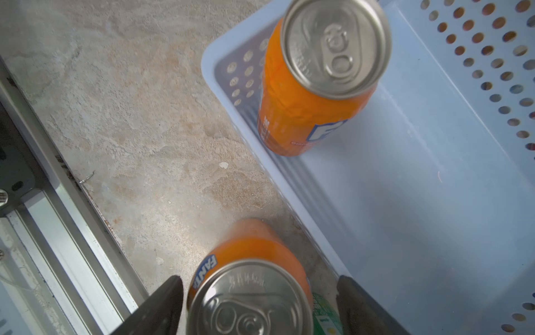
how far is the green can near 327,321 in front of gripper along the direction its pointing 0.02 metres
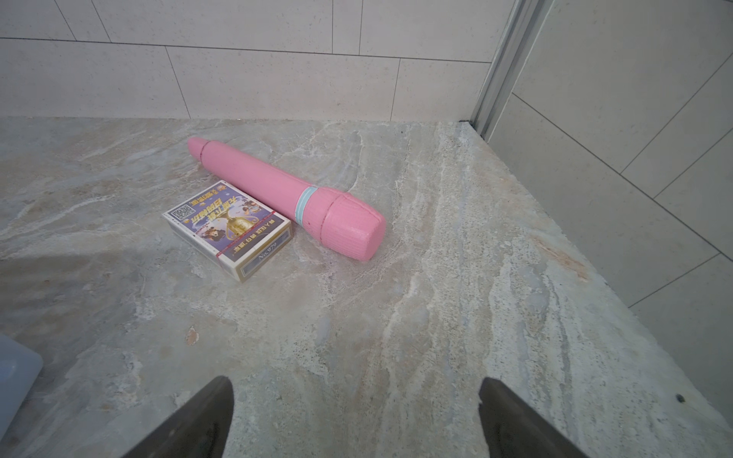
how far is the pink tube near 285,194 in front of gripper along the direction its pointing 0.15 metres
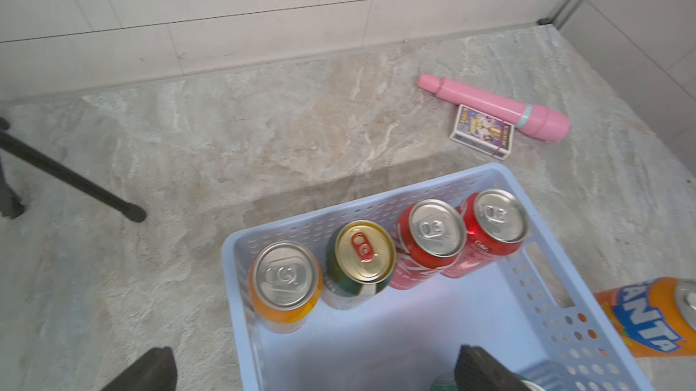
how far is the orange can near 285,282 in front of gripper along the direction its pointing 0.12 metres
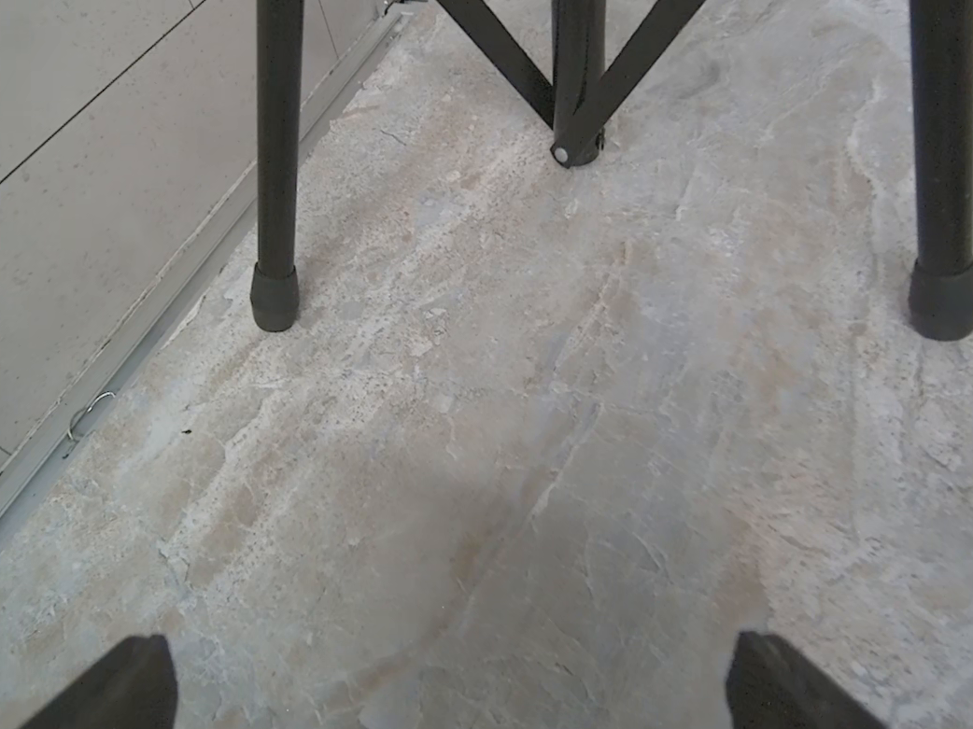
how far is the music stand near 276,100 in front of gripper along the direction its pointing 0.13 metres
